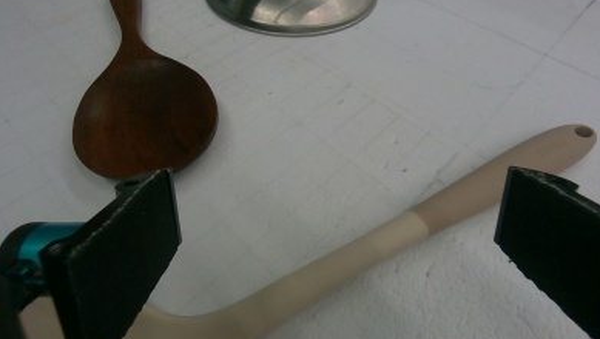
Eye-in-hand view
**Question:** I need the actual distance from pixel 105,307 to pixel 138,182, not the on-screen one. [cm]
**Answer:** 2.8 cm

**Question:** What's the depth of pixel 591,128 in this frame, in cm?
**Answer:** 18.3 cm

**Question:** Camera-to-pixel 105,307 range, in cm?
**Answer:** 6.2 cm

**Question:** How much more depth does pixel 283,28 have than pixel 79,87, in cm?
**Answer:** 3.8 cm

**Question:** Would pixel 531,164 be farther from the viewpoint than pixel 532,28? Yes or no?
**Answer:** no

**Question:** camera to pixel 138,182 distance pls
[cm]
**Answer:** 7.9 cm

